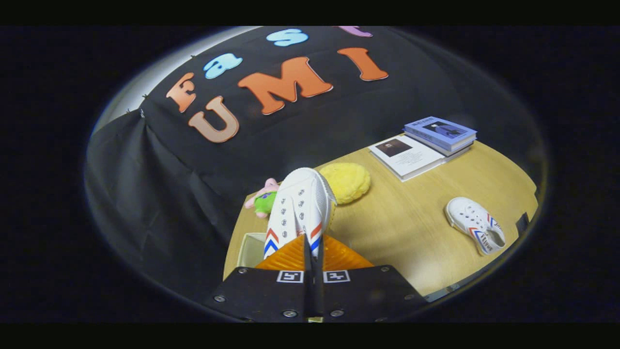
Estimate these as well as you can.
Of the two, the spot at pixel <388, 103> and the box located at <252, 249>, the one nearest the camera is the box located at <252, 249>.
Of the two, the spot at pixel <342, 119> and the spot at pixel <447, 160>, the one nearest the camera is the spot at pixel <447, 160>.
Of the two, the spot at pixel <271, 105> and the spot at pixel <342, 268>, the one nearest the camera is the spot at pixel <342, 268>.
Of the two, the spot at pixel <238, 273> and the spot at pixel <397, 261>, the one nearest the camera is the spot at pixel <238, 273>.
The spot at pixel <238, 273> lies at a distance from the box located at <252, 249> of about 26 centimeters.
